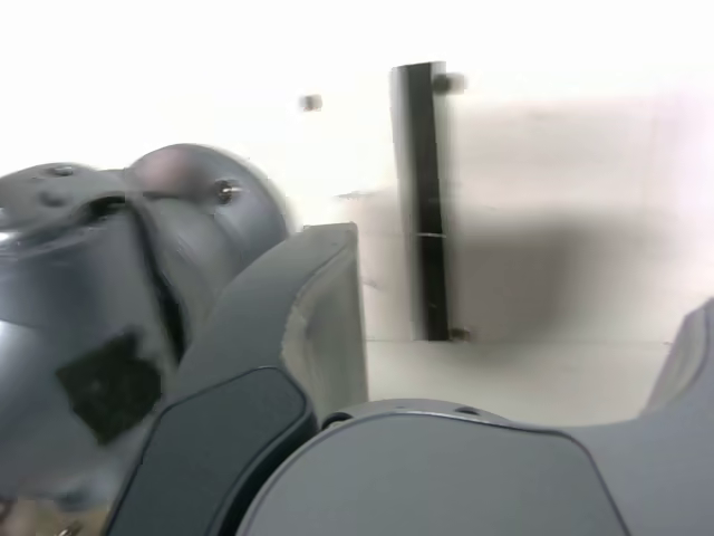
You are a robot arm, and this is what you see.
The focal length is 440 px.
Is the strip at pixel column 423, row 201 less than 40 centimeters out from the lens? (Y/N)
Y
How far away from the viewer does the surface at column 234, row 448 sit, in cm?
6.2
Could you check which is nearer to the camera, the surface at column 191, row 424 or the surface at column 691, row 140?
surface at column 191, row 424
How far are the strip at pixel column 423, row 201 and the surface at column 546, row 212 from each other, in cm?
5.9
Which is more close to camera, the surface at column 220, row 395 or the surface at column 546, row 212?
surface at column 220, row 395
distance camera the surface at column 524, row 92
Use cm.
18.6
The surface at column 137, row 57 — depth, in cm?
21.3
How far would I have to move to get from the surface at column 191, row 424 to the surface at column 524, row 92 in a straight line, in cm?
18.5
